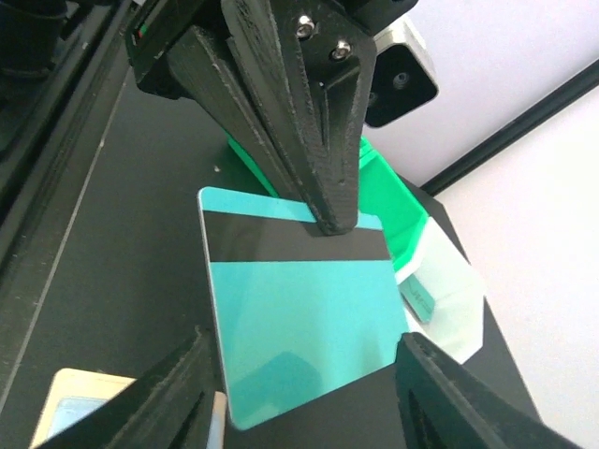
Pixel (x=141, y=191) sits 0.308 meters from the camera.
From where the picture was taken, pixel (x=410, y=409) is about 0.085 meters away.
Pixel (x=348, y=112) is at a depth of 0.131 meters.
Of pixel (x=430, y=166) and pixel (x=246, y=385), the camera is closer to pixel (x=246, y=385).
